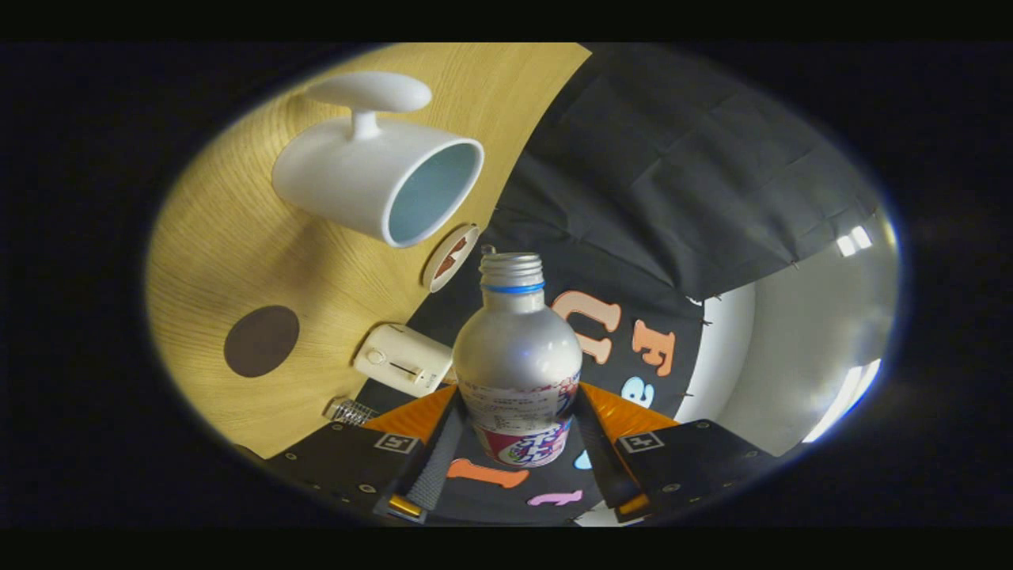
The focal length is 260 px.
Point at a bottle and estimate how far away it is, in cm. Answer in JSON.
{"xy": [518, 355], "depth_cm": 10.2}
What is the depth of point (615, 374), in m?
0.896
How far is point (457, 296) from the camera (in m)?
0.769
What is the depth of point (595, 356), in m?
0.899
